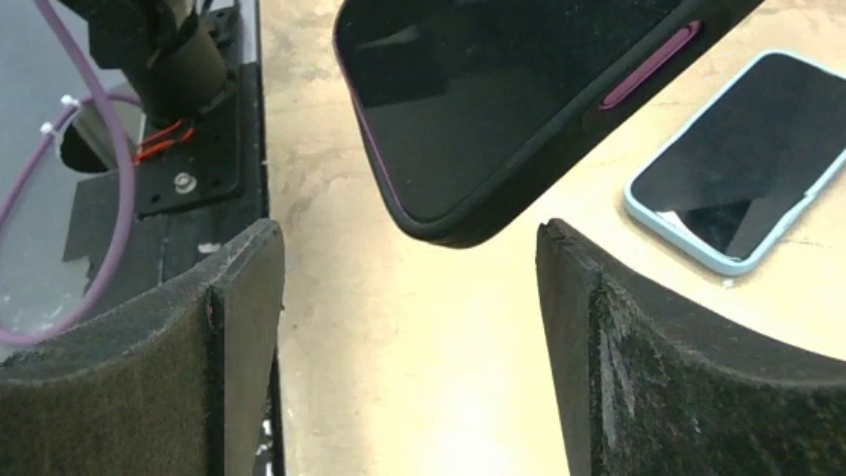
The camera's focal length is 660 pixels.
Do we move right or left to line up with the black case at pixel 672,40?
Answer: right
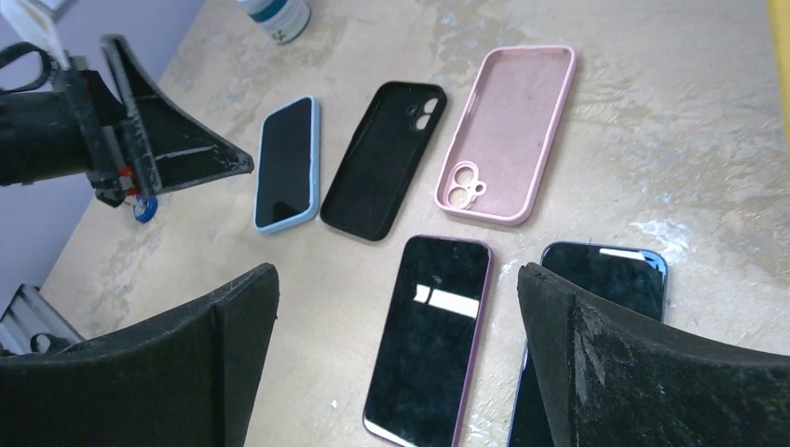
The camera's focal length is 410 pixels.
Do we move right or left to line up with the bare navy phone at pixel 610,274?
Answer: right
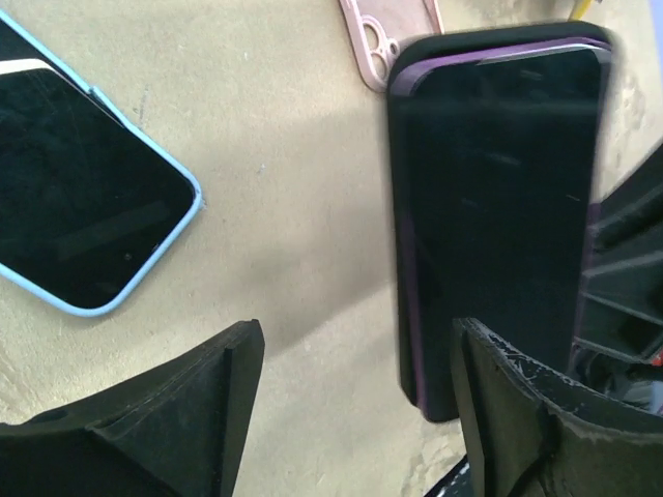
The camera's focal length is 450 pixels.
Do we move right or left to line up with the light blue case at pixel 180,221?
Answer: left
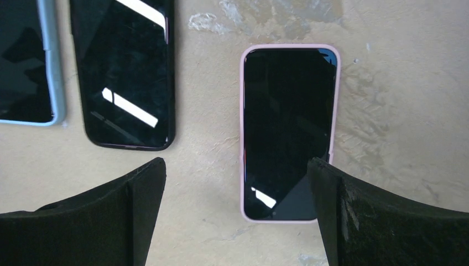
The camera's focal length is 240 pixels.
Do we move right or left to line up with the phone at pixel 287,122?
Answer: right
